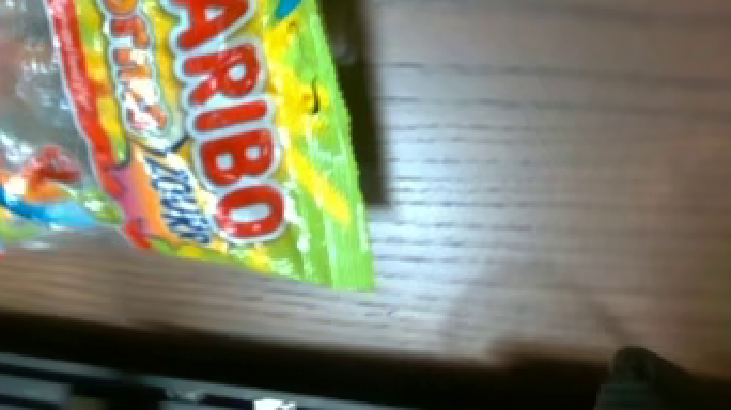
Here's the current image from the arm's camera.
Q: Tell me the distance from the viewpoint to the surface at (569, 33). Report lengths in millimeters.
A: 213 millimeters
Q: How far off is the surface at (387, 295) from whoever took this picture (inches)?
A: 10.7 inches
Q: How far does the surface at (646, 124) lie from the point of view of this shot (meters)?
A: 0.224 meters
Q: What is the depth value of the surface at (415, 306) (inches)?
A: 10.7 inches
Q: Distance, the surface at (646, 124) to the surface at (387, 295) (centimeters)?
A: 10.8 centimeters
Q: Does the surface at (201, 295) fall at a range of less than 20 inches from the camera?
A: yes
